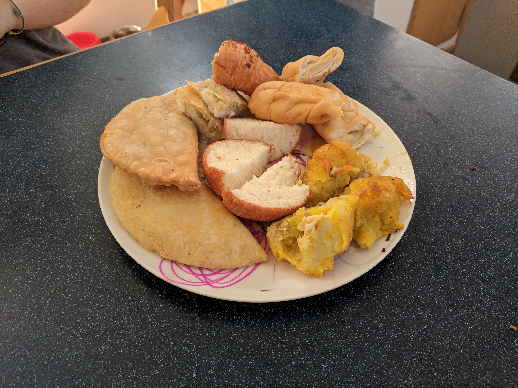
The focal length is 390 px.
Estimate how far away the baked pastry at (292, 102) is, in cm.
34.5
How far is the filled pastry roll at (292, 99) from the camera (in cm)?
34.5
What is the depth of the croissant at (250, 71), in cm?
38.6
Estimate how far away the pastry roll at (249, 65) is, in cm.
38.6
